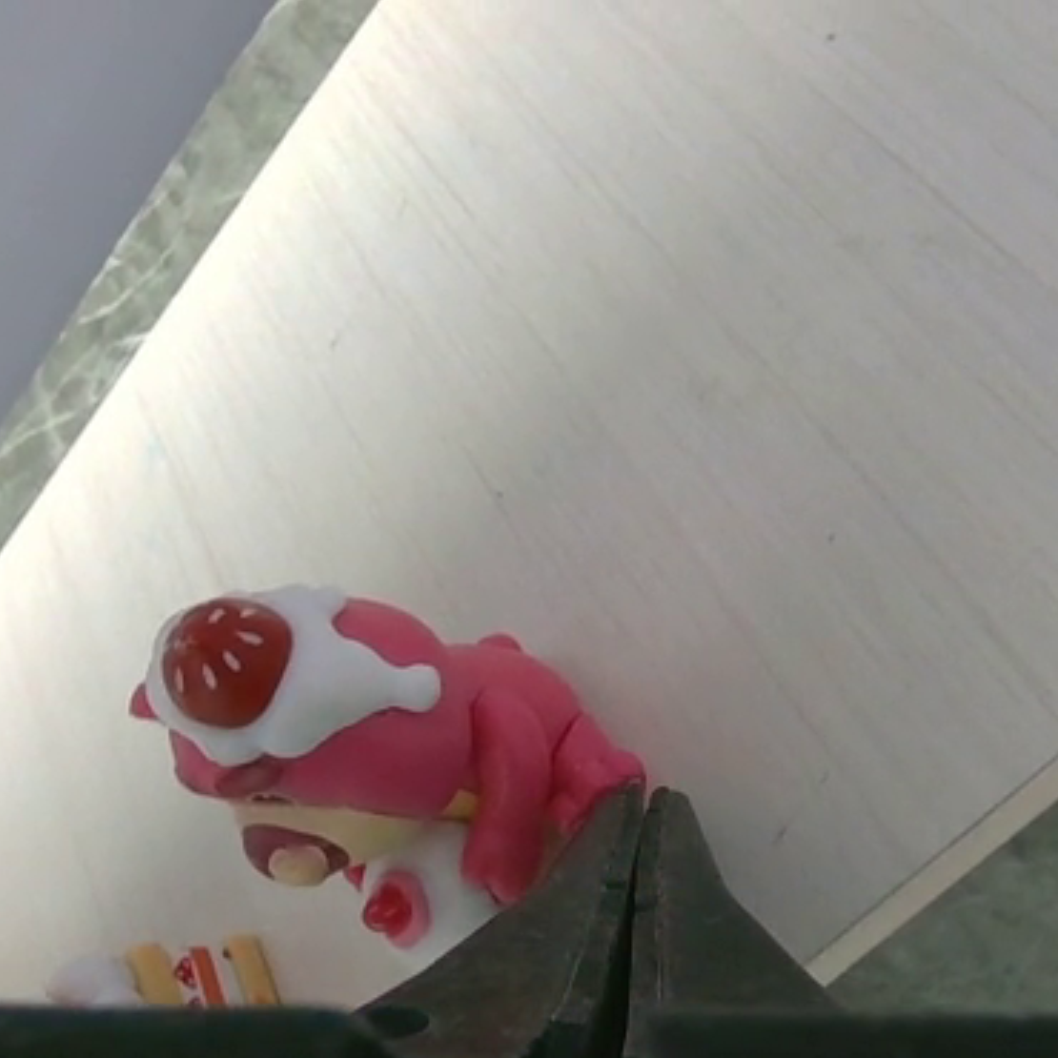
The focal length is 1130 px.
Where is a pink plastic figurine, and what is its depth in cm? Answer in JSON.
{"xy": [356, 742], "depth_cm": 12.7}
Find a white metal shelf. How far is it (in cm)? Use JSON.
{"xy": [893, 370], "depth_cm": 14.6}
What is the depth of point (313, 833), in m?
0.141
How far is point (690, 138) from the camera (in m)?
0.171
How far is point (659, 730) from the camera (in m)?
0.158
